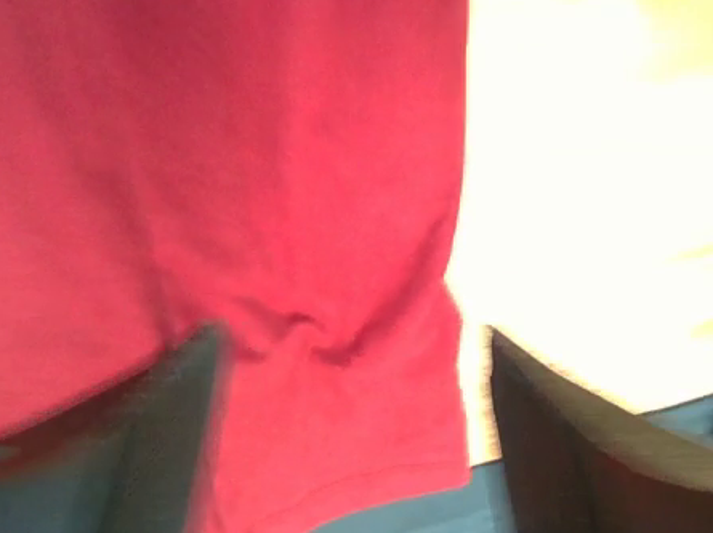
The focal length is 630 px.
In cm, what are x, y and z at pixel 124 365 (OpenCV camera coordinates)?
(-10.0, 4.3, 26.9)

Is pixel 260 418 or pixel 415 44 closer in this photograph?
pixel 415 44

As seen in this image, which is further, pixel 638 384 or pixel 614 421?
pixel 638 384

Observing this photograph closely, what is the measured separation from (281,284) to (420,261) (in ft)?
0.208

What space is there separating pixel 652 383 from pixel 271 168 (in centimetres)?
29.1

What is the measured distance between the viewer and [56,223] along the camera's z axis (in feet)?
0.746

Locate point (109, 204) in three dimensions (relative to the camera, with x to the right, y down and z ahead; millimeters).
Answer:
(-91, -23, 229)

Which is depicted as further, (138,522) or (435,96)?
(435,96)

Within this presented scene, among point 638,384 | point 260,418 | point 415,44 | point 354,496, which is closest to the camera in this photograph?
point 415,44

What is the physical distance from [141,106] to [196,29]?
1.28 inches

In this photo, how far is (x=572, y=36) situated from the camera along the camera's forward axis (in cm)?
24.6

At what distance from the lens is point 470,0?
0.227 metres

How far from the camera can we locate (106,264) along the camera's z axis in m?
0.242

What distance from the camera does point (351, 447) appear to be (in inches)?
13.40

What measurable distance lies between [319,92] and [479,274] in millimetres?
124

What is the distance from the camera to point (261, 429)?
0.299m

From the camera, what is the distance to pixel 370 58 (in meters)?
0.226

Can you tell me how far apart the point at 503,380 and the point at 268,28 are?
0.491 feet

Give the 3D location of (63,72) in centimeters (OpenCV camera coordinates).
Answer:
(-9.5, -6.3, 20.0)

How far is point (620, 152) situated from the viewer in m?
0.285

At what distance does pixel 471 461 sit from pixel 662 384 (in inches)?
5.27

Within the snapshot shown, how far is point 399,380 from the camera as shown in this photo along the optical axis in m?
0.323

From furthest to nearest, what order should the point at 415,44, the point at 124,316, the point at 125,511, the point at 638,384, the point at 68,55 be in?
the point at 638,384, the point at 124,316, the point at 415,44, the point at 68,55, the point at 125,511
